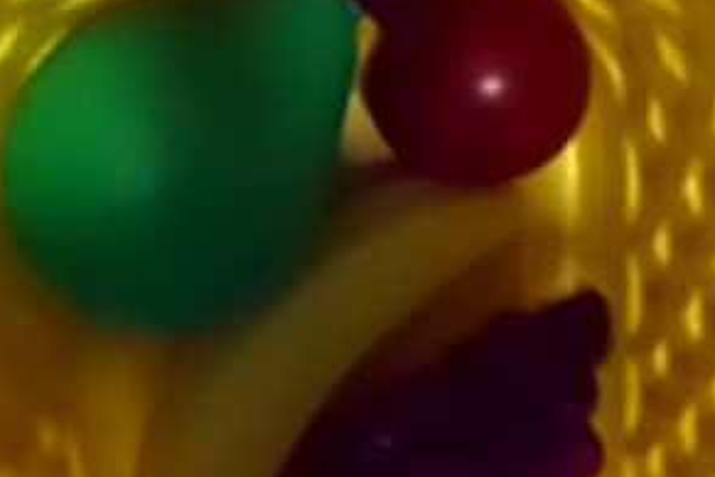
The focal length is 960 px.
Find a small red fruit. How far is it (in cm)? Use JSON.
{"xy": [477, 65], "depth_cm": 17.4}
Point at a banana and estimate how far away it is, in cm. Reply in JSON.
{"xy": [416, 232], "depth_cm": 19.8}
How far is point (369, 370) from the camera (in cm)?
20.3
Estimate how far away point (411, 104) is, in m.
0.181
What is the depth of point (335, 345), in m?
0.199
